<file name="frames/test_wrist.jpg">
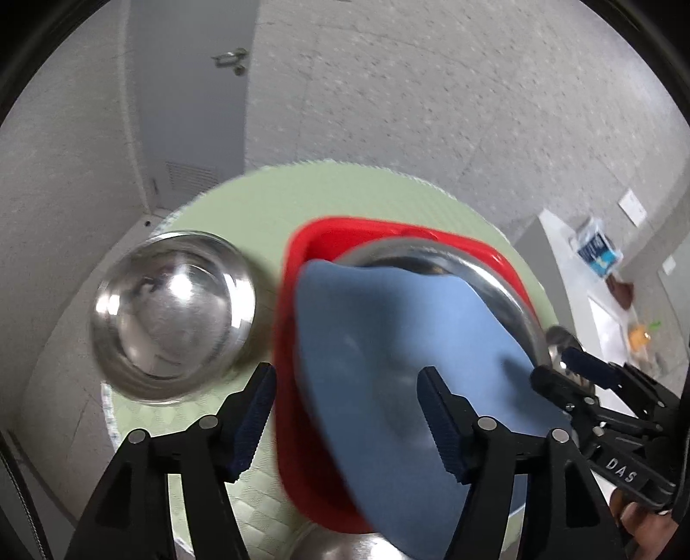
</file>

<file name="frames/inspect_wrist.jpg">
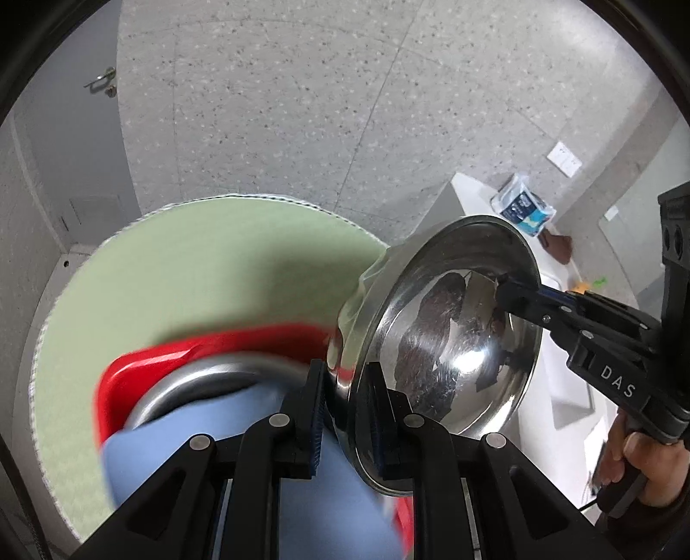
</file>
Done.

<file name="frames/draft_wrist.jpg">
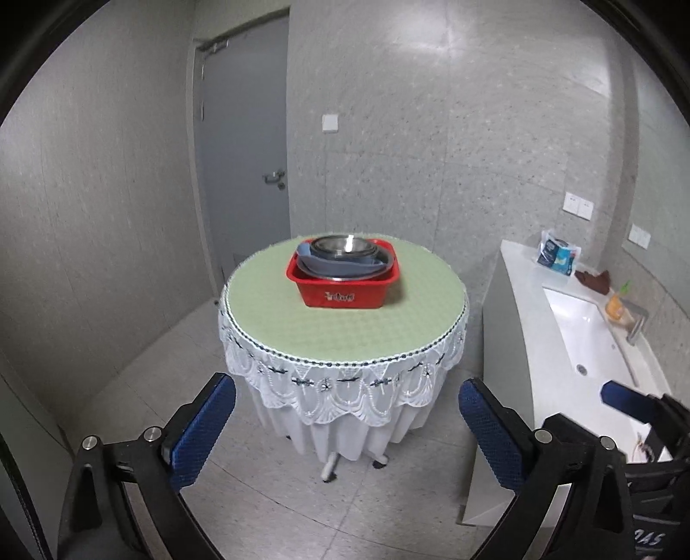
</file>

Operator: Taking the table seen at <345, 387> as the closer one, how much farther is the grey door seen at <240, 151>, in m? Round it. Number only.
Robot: 0.82
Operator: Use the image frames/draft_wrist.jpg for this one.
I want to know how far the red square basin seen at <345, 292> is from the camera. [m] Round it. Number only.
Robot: 0.62
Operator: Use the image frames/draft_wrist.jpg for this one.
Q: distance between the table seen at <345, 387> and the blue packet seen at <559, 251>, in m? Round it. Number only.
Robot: 1.04
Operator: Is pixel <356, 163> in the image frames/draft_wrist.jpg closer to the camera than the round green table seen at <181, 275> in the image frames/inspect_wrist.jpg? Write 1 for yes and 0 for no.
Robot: 0
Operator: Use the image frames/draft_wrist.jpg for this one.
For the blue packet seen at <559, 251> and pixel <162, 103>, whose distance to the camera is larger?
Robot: pixel <162, 103>
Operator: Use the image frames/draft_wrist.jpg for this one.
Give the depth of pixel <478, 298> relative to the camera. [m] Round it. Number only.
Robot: 1.28
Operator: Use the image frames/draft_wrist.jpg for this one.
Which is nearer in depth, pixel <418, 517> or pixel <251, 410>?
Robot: pixel <418, 517>
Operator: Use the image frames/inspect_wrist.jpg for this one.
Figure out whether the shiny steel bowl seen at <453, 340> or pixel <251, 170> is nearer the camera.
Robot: shiny steel bowl seen at <453, 340>
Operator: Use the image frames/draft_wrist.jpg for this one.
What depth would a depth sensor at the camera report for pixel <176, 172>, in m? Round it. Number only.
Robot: 1.51
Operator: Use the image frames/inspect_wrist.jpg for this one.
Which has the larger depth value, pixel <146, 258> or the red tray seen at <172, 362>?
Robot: pixel <146, 258>
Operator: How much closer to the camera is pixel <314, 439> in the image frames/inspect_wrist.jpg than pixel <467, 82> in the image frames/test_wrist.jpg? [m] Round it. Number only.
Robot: 0.54
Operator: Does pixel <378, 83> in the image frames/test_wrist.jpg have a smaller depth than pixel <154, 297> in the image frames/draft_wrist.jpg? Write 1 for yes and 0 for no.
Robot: 1
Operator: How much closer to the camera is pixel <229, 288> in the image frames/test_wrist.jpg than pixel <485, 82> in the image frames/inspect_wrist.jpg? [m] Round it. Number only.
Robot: 0.31
